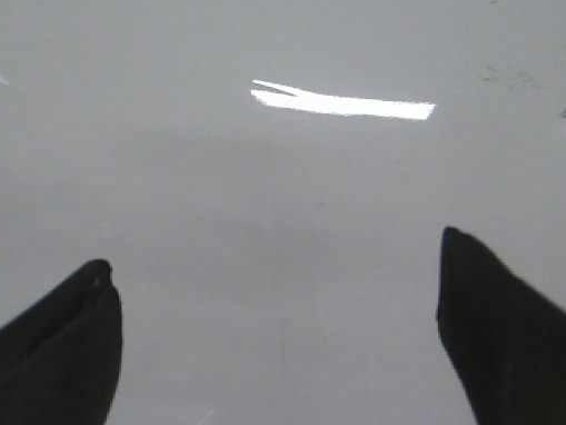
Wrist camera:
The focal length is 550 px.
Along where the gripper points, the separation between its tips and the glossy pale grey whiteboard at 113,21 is 25.6 cm.
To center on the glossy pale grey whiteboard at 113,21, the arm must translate left.
